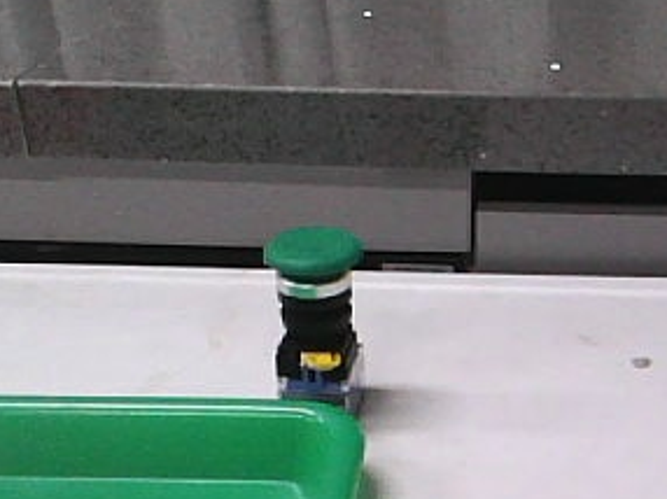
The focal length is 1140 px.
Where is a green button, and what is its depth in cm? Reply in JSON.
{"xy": [313, 250], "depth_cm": 44.1}
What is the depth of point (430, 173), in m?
0.580
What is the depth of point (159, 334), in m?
0.546
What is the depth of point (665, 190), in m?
0.585
